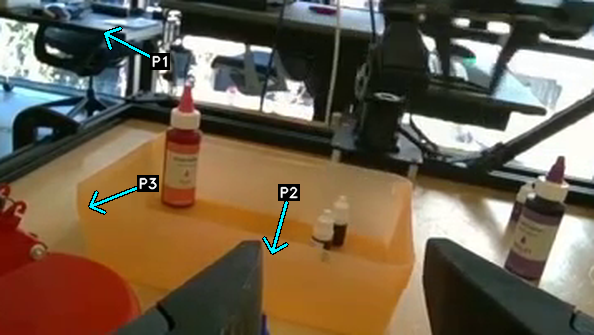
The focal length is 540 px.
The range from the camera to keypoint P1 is 189.4 cm.
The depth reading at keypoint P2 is 36.7 cm.
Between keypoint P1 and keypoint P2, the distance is 175.1 cm.
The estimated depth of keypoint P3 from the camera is 38.4 cm.
